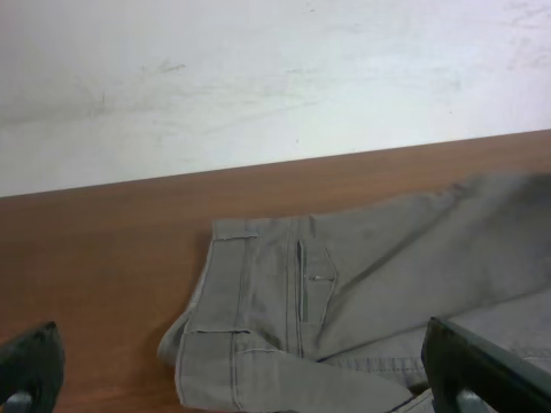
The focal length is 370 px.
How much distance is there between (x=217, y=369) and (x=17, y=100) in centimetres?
49.8

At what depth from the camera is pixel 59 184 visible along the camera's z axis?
58.9 centimetres

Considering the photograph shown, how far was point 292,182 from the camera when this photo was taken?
568 mm

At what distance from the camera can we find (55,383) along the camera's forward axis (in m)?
0.088

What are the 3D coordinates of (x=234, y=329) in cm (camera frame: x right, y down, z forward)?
(-3.6, 10.7, 32.2)

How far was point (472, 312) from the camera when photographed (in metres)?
0.331

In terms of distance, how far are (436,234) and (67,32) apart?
1.794 ft

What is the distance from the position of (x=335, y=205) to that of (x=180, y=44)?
0.318 metres

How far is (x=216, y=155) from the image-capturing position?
613 mm

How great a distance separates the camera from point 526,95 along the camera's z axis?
655 mm

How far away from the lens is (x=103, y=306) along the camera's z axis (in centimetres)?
35.1

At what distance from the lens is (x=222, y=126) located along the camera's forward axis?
1.946 feet

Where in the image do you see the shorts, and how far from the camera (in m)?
(336, 310), 0.339 m

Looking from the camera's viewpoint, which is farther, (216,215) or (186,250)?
(216,215)

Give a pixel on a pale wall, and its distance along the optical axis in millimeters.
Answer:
[223, 79], 560 millimeters

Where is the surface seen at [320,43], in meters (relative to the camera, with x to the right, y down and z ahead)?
(0.066, -0.243, 0.560)

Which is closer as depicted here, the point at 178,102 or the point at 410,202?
the point at 410,202

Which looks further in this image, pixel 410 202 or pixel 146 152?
pixel 146 152

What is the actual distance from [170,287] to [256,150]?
1.028 ft
